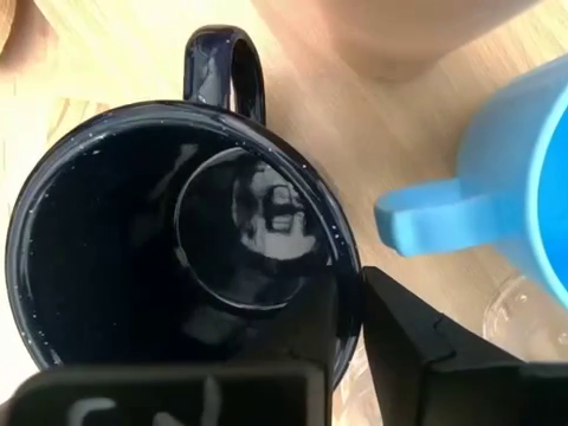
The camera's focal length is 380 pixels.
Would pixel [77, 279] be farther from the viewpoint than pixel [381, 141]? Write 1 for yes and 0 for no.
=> 0
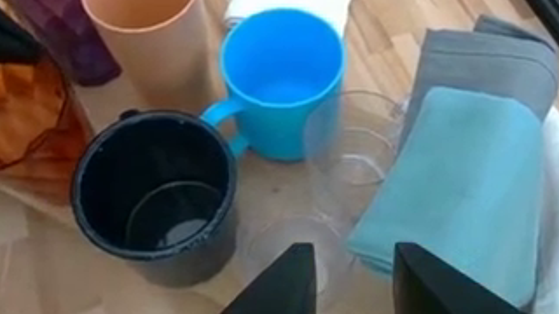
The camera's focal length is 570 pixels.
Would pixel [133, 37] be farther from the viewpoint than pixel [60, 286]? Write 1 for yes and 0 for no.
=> 0
